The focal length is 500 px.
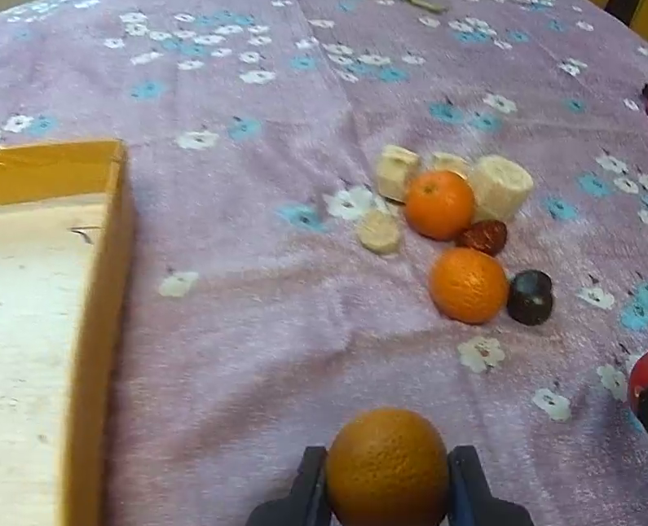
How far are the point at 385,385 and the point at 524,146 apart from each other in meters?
0.217

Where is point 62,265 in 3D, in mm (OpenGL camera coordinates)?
(-133, 3, -230)

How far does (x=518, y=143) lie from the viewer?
0.326 meters

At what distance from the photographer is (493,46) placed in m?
0.456

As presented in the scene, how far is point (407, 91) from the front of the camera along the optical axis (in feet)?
1.181

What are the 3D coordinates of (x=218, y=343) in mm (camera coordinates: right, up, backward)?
(-45, -33, -207)

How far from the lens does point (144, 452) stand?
171 mm

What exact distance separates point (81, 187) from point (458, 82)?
29.3cm

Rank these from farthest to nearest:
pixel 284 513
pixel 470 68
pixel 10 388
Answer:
pixel 470 68
pixel 10 388
pixel 284 513

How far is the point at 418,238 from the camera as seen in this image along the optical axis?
253 millimetres

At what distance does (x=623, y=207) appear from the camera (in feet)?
0.959

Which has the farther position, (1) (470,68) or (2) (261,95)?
(1) (470,68)

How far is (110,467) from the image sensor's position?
16.6 cm

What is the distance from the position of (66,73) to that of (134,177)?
0.607 feet

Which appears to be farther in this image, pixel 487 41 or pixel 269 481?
pixel 487 41

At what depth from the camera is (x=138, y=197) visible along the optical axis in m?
0.269

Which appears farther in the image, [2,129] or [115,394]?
[2,129]

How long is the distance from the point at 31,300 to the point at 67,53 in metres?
0.298

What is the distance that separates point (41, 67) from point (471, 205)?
393 mm

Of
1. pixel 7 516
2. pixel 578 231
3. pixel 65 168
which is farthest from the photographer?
pixel 578 231

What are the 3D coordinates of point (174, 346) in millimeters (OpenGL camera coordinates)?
(-64, -34, -205)

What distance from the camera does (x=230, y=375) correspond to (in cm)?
19.6

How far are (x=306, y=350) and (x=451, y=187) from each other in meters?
0.108
